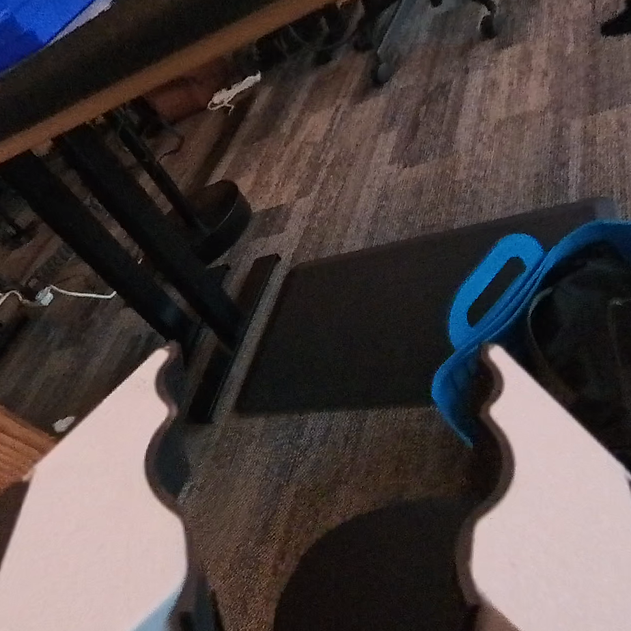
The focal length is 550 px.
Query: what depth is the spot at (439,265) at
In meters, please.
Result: 1.276 meters.
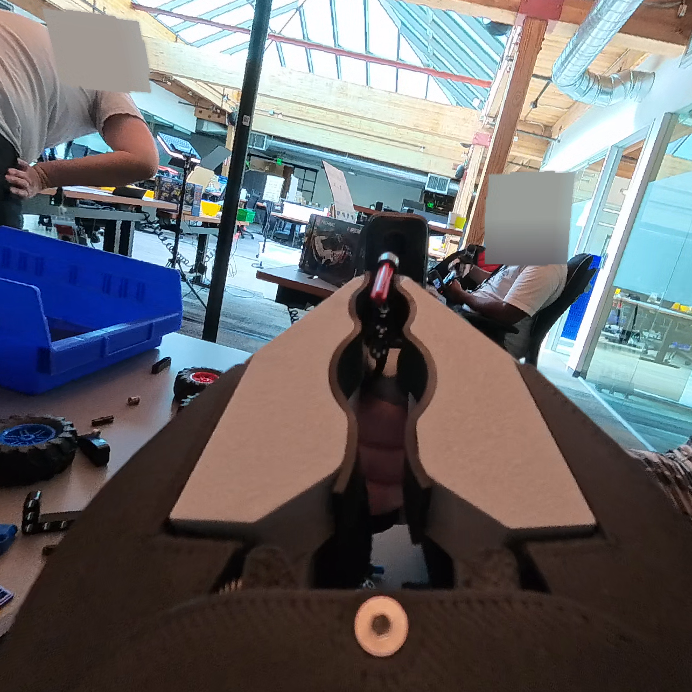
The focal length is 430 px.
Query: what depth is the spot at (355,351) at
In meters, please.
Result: 0.102 meters.
